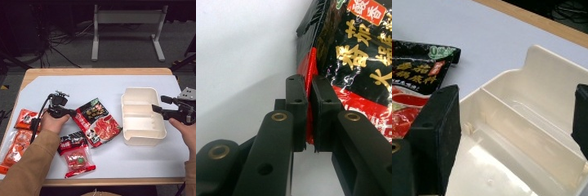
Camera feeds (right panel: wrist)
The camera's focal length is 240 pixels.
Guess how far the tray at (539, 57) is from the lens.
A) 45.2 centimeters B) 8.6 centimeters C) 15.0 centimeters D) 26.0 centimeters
D) 26.0 centimeters
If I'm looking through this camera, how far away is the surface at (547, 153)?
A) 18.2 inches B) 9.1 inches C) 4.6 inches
B) 9.1 inches
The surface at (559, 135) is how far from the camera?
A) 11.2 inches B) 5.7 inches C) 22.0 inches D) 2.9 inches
A) 11.2 inches
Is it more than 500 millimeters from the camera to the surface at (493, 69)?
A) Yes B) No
B) No
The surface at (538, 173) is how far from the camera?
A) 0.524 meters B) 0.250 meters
B) 0.250 meters
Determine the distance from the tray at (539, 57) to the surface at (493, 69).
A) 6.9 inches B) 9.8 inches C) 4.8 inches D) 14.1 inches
C) 4.8 inches
